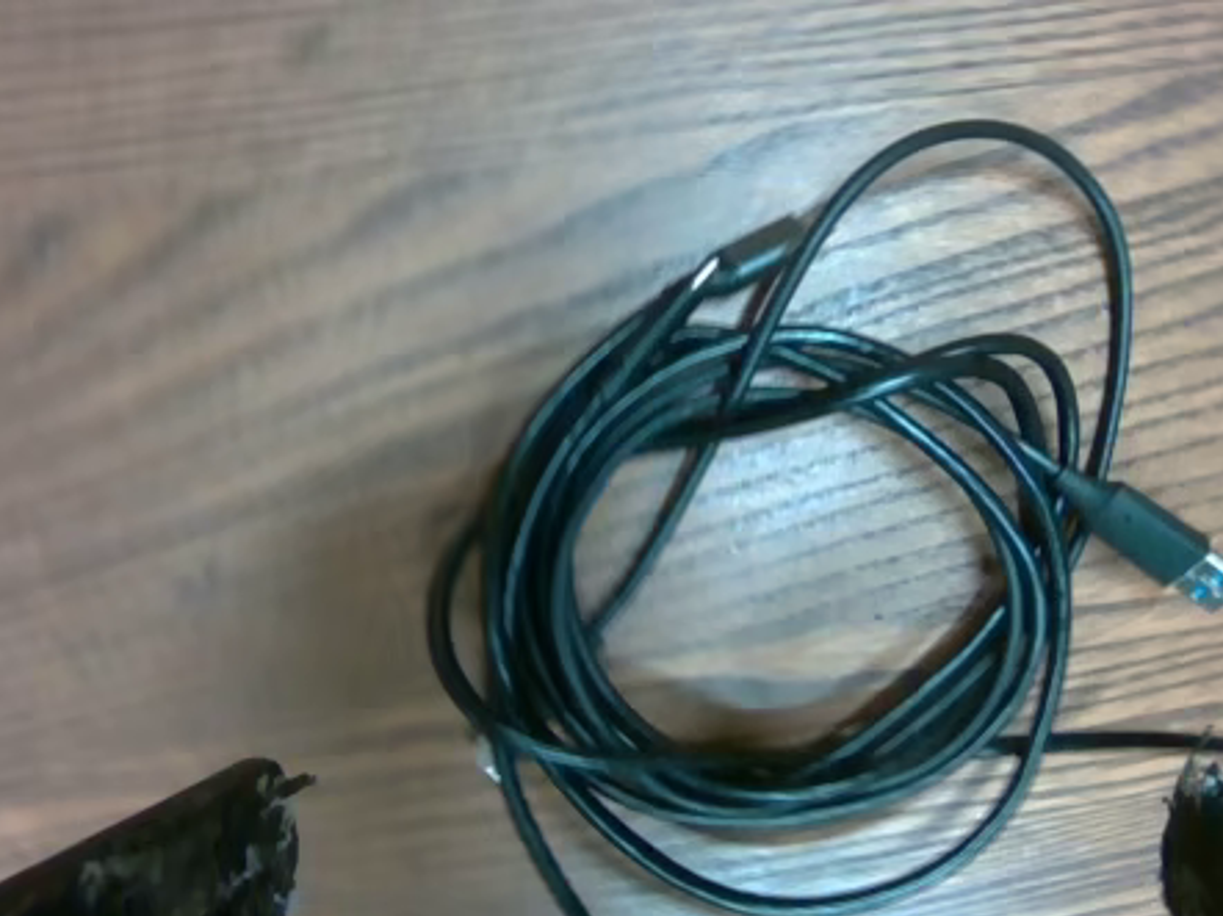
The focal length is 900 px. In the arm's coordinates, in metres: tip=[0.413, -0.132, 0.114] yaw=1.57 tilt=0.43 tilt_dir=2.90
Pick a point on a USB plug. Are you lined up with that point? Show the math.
USB plug: pixel (1180, 554)
Going straight down, the gripper lands at: (684, 620)
Gap right in the picture ≈ 0.117 m
Gap up in the picture ≈ 0.016 m
Picture right, in the arm's axes = (cos(yaw), sin(yaw)) = (cos(1.57), sin(1.57)) = (0.001, 1.000)
Picture up, in the arm's axes = (-sin(yaw), cos(yaw)) = (-1.000, 0.001)
Move = gap right · picture right + gap up · picture up = 0.117 · (0.001, 1.000) + 0.016 · (-1.000, 0.001) = (-0.016, 0.117) m
Goal = tip + move = (0.413, -0.132) + (-0.016, 0.117) = (0.397, -0.015) m
Length of the move = √((-0.016)² + 0.117²) = 0.118 m
Lined up (within 0.02 m)? 0.118 ≥ 0.02, so no
